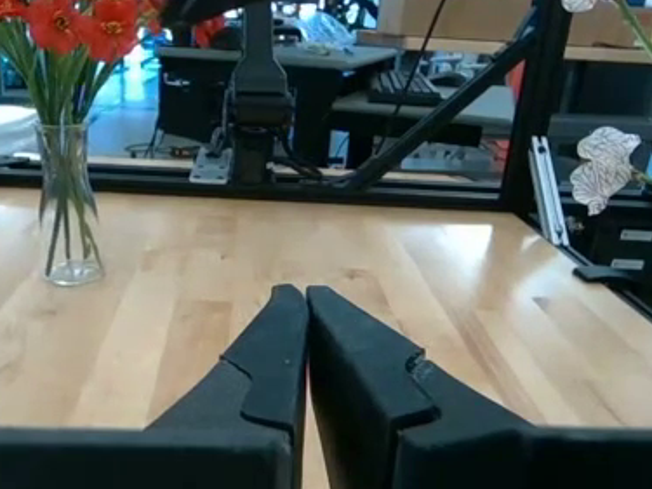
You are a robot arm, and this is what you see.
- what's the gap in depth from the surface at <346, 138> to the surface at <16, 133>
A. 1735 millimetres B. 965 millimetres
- B.
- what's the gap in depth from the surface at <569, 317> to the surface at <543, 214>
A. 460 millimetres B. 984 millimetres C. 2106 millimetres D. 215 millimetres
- D.
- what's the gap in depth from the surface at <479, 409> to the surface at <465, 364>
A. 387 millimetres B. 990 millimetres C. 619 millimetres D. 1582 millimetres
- A.
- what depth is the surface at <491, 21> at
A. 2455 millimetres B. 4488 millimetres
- A.
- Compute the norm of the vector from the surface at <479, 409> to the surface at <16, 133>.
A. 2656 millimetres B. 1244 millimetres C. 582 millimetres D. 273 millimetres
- A.
